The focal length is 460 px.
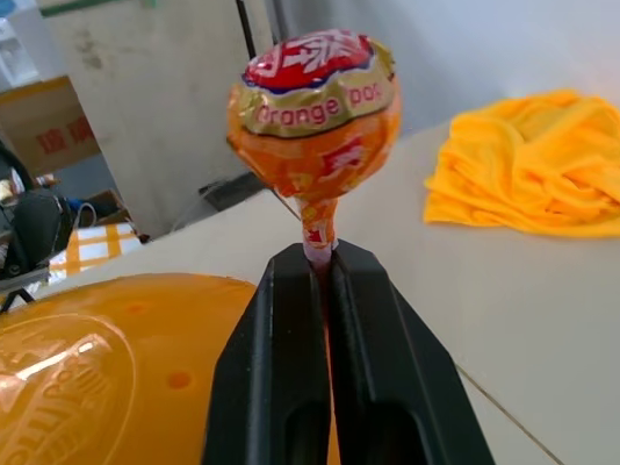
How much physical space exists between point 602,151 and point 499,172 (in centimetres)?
9.9

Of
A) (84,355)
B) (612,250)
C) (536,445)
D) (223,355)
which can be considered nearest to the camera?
(223,355)

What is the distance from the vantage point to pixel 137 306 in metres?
0.12

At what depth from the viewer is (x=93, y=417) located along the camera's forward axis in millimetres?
93

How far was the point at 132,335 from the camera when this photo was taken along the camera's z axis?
11.1cm

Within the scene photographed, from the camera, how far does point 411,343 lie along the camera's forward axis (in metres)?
0.07

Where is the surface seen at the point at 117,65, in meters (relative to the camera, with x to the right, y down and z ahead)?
(-0.376, -0.326, 0.870)

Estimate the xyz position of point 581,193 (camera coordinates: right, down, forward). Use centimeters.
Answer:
(25.6, -3.7, 43.8)

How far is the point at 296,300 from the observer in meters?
0.07

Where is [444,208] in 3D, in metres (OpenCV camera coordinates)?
(0.147, -0.026, 0.509)

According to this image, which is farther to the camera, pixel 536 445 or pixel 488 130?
pixel 488 130

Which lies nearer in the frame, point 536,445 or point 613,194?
point 536,445

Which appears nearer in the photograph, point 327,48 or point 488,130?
point 327,48

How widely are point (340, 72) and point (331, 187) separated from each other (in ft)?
0.06

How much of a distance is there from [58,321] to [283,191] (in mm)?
79

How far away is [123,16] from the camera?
842mm

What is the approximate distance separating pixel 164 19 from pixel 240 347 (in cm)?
95.7

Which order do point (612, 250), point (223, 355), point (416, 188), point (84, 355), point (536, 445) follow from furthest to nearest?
point (416, 188) → point (612, 250) → point (536, 445) → point (84, 355) → point (223, 355)

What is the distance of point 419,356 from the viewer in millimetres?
66

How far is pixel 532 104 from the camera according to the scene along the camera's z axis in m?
0.56

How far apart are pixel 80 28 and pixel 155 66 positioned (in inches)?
5.77

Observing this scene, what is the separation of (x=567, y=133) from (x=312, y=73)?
18.31 inches

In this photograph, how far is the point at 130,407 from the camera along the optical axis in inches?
3.81
